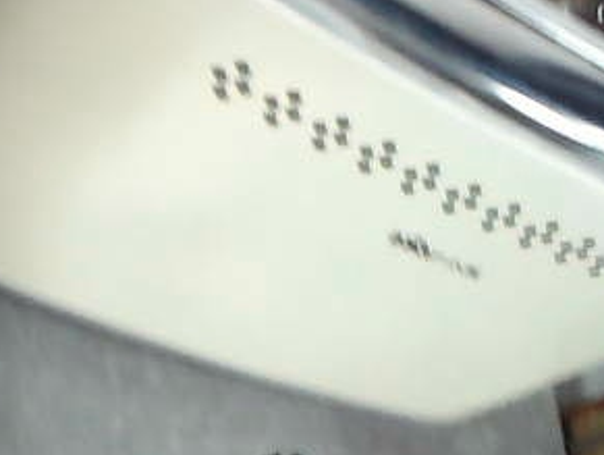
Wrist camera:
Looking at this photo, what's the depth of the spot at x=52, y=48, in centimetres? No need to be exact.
Relative to the camera, the spot at x=52, y=48 sits at a depth of 22 cm.
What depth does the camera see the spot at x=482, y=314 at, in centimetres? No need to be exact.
Along the camera's viewing axis, the spot at x=482, y=314 is 28 cm out.
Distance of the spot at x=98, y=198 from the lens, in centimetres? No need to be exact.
In camera coordinates, the spot at x=98, y=198 has a depth of 25 cm.
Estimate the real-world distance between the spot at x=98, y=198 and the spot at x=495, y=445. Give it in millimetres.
Taking depth into account, the spot at x=98, y=198 and the spot at x=495, y=445 are 244 mm apart.
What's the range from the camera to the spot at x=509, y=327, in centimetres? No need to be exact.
In this image, the depth of the spot at x=509, y=327 is roughly 29 cm.
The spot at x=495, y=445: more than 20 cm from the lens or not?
Yes
